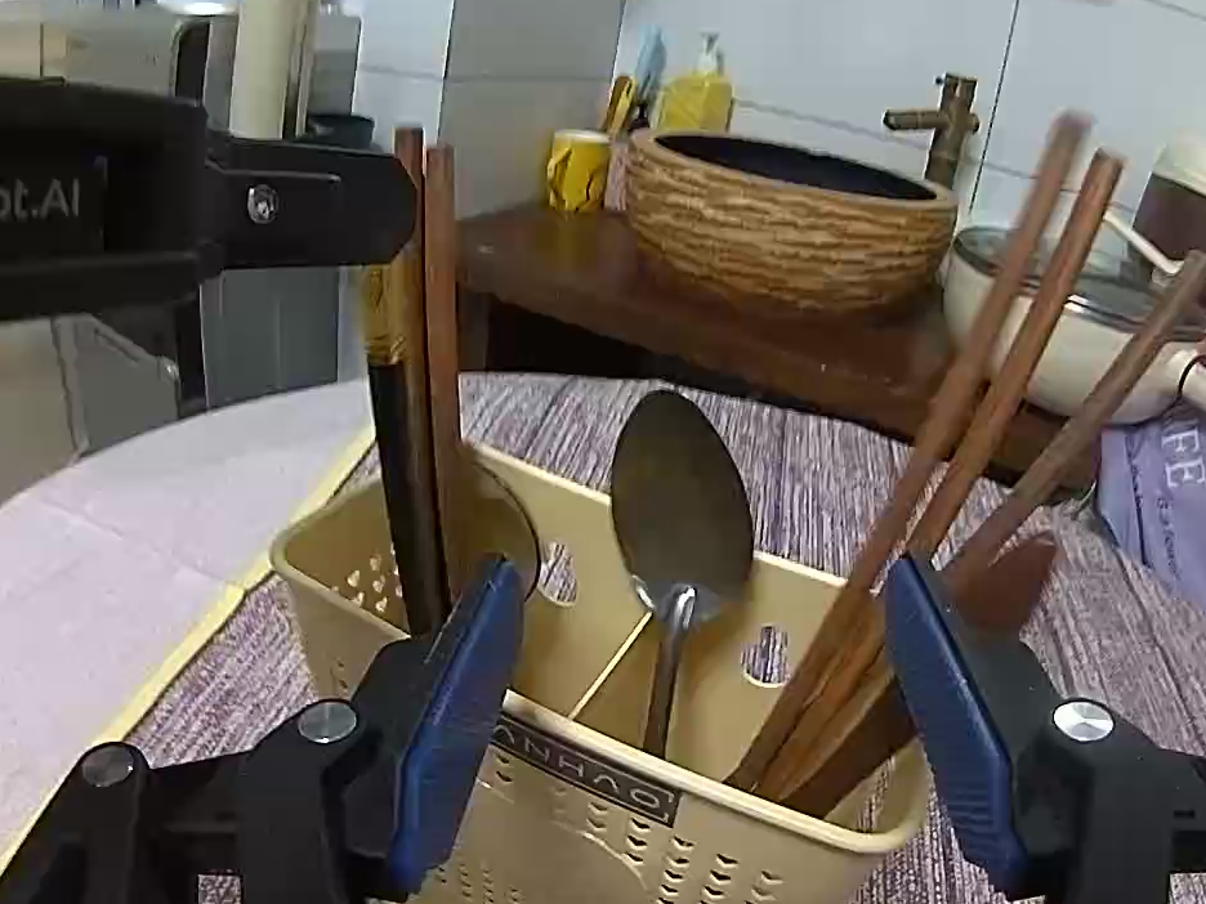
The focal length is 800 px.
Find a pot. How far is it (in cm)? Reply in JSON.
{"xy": [1111, 300], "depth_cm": 65.1}
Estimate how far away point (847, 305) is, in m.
0.80
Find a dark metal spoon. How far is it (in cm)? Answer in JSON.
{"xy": [682, 504], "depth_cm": 17.6}
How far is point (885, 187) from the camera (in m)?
1.01
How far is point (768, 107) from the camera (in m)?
1.14
